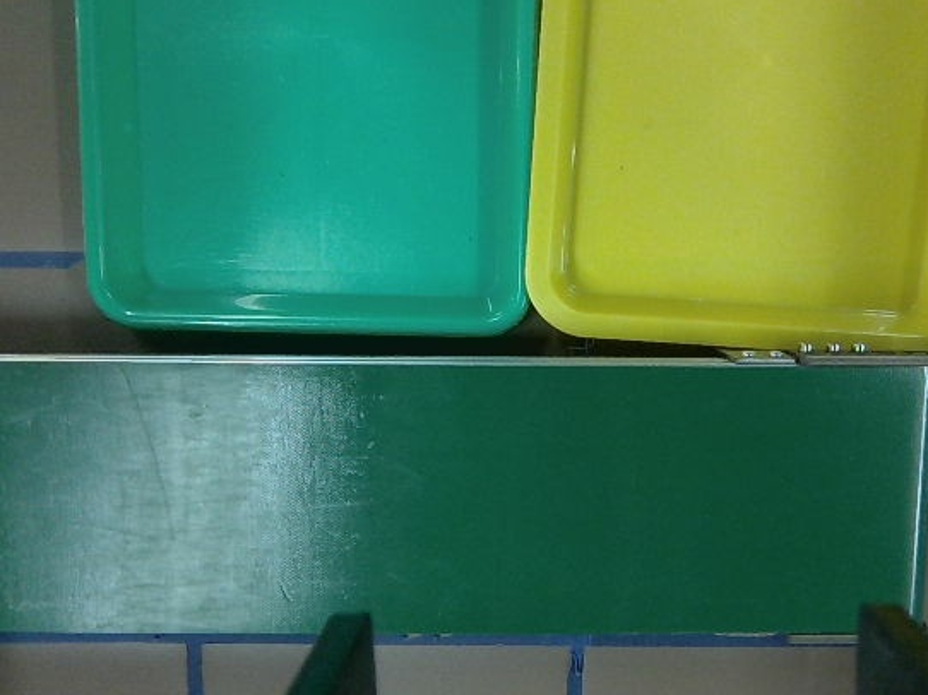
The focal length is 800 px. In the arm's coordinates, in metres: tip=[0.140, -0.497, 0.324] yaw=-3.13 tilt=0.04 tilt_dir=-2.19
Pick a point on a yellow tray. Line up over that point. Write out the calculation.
Yellow tray: at (774, 103)
Spot straight below the gripper: (565, 408)
Error right in the picture ~ 0.129 m
Error up in the picture ~ 0.167 m
Picture right, in the arm's axes = (cos(yaw), sin(yaw)) = (cos(-3.13), sin(-3.13)) = (-1.000, -0.012)
Picture up, in the arm's axes = (-sin(yaw), cos(yaw)) = (0.012, -1.000)
Move = error right * picture right + error up * picture up = 0.129 * (-1.000, -0.012) + 0.167 * (0.012, -1.000) = (-0.127, -0.169) m
New position = tip + move = (0.140, -0.497) + (-0.127, -0.169) = (0.013, -0.666) m
Distance to move = sqrt((-0.127)**2 + (-0.169)**2) = 0.211 m
Lined up before moving (within 0.02 m)? 0.211 >= 0.02, so no
